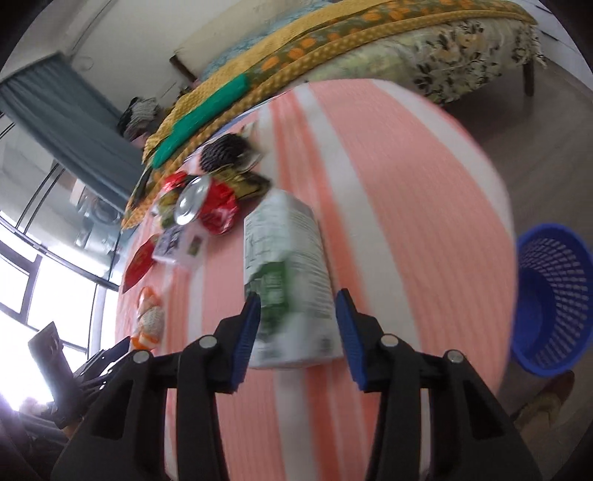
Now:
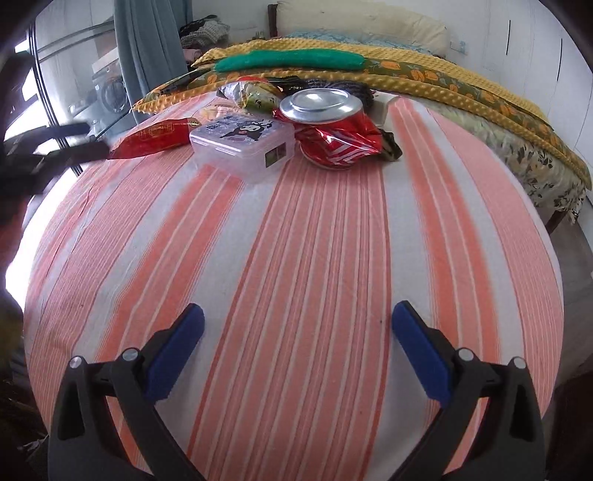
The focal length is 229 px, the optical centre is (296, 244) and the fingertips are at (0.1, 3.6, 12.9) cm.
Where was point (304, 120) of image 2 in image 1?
[188, 221]
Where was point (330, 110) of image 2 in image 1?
[195, 204]
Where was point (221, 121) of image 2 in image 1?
[163, 236]
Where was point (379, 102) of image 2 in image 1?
[246, 137]
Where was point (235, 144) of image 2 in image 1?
[171, 257]
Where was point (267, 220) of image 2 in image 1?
[204, 294]
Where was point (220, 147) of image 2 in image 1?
[167, 262]
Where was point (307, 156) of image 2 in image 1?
[211, 232]
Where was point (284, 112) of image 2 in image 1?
[178, 223]
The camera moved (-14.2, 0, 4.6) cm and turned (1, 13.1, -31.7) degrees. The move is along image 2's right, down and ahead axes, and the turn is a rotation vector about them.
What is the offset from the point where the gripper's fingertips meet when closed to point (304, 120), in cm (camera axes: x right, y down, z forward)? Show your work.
In image 1: (188, 221)
Lens distortion: too large to triangulate
Depth by eye ~ 15.1 cm
Right of the camera ~ 0.6 cm
Down from the camera ~ -9.1 cm
From the fingertips = (right, down, depth) - fingertips = (0.6, -9.1, 15.1) - (0.1, 3.6, 12.9) = (0.5, -12.7, 2.2) cm
Between the fingers? no
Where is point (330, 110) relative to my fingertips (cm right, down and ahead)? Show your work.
In image 1: (195, 204)
Lens distortion: too large to triangulate
Depth by eye ~ 14.4 cm
Right of the camera ~ 2.5 cm
Down from the camera ~ -9.7 cm
From the fingertips = (right, down, depth) - fingertips = (2.5, -9.7, 14.4) - (0.1, 3.6, 12.9) = (2.4, -13.3, 1.5) cm
Between the fingers? no
